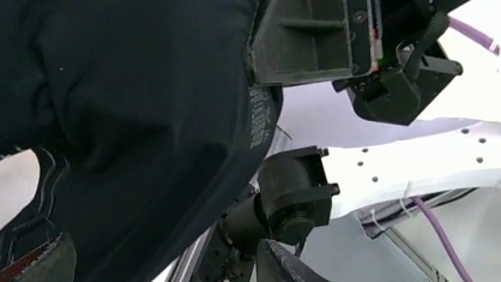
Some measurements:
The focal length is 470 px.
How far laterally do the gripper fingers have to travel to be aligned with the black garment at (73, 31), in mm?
left 30 millimetres

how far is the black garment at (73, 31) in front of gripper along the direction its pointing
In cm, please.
5.3 centimetres

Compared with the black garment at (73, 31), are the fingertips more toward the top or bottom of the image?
bottom

